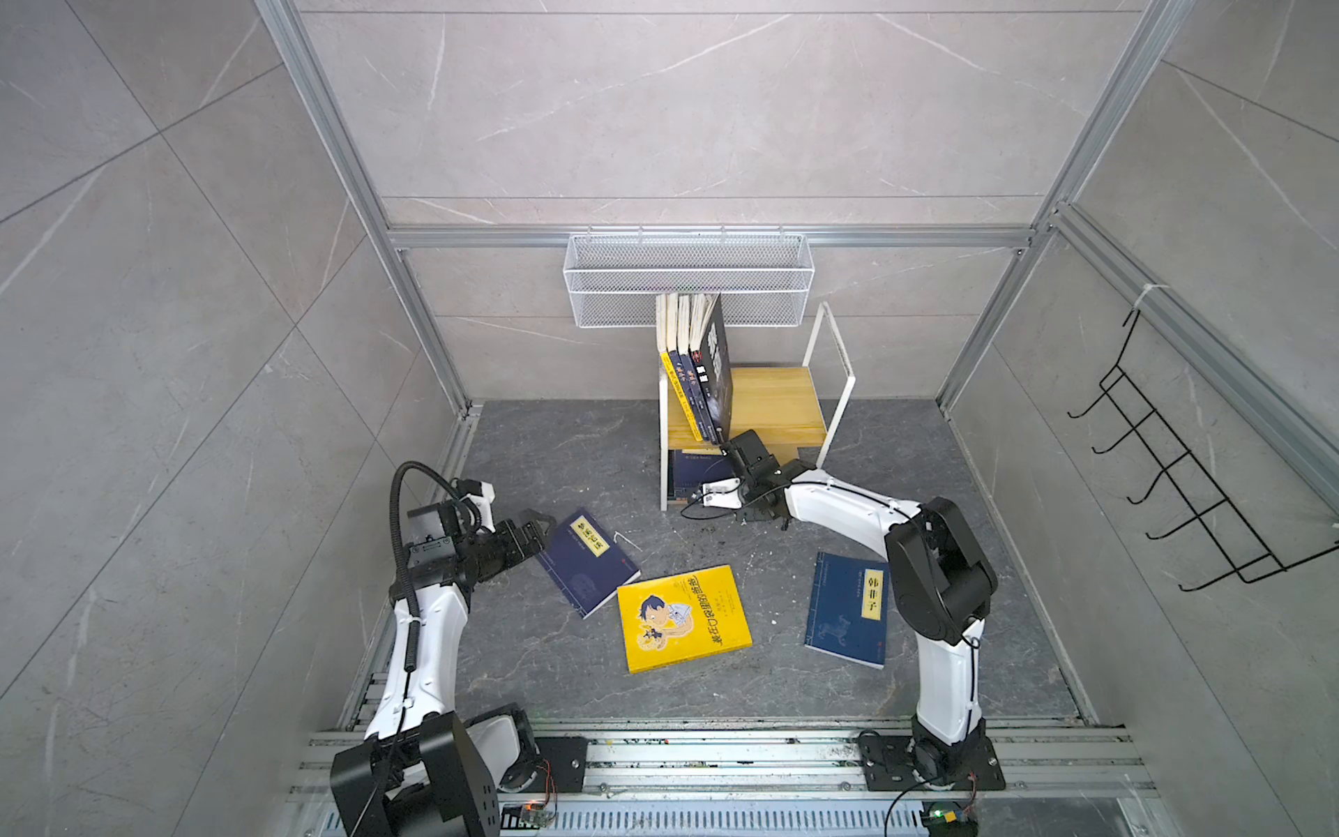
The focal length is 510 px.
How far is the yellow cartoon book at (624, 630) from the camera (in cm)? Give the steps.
True span ~ 14.8 cm
Endpoints: (617, 586), (630, 674)
Span in the image = sqrt((630 - 617)**2 + (674 - 586)**2) = 89 px
Distance = focal length * true span / span in the image = 510 * 14.8 / 89 = 84.8 cm
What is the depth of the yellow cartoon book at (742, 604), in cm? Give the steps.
True span ~ 14.2 cm
Endpoints: (729, 565), (754, 644)
Span in the image = sqrt((754 - 729)**2 + (644 - 565)**2) = 83 px
Distance = focal length * true span / span in the image = 510 * 14.2 / 83 = 87.3 cm
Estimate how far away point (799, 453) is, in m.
1.095
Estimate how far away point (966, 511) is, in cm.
104.8
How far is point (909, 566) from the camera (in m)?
0.519
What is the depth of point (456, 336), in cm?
112.9
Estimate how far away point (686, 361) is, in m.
0.733
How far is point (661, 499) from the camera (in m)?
1.002
